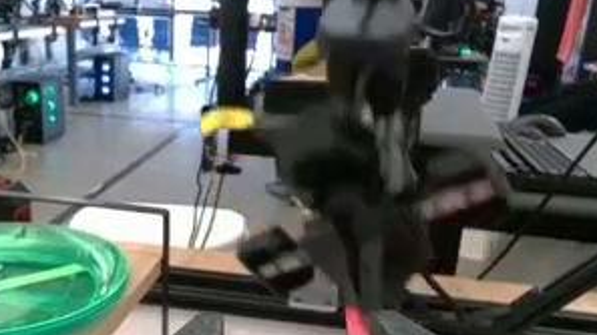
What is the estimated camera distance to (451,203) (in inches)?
16.26

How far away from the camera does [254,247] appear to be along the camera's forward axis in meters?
0.459

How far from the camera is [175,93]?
479.5cm

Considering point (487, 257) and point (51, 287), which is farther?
point (487, 257)

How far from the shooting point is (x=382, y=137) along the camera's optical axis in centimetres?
44.2

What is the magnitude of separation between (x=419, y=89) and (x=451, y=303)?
0.299 metres

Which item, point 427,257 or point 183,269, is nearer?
point 427,257

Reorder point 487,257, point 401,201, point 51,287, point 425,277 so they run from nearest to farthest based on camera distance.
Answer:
point 51,287 < point 401,201 < point 425,277 < point 487,257

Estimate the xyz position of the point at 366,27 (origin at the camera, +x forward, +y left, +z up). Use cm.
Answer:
(43.1, -4.2, 8.8)

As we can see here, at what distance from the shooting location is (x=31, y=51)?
4.424 m

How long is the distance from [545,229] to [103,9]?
424.2 centimetres

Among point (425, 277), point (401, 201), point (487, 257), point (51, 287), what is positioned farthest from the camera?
point (487, 257)

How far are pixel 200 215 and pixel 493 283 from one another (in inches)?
26.08

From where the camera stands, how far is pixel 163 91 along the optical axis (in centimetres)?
480.3

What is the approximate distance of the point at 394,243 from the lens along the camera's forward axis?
0.412 m

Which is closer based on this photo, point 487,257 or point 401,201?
point 401,201

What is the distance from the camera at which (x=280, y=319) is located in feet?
2.216

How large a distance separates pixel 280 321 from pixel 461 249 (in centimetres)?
39.8

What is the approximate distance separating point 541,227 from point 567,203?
4.8cm

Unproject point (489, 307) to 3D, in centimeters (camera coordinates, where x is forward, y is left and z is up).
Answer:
(70.8, -20.4, -15.3)

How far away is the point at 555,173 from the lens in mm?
985

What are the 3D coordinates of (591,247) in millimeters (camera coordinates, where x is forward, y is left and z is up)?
(940, -407, -115)

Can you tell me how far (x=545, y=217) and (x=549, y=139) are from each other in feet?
1.093
